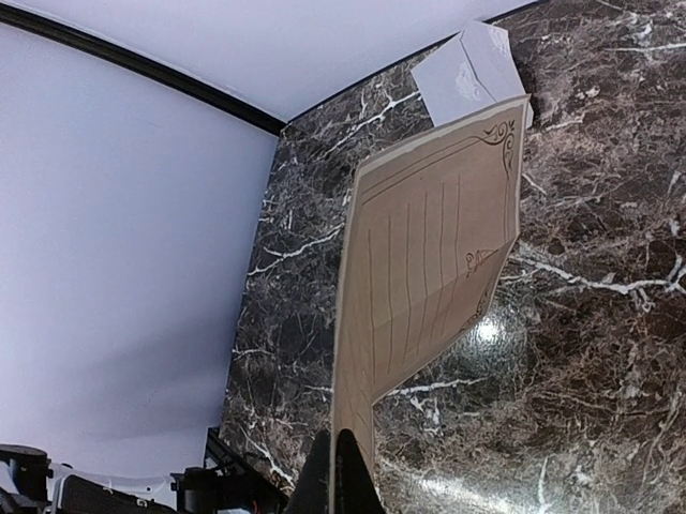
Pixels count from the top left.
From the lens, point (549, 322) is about 0.28 m away.
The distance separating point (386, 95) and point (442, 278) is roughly 0.48 m.
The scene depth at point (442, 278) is 0.15 m.
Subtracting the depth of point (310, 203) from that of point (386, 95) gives -0.08 m.
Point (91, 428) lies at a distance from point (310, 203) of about 0.61 m.
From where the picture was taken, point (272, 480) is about 0.51 m away.
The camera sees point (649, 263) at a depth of 0.22 m.
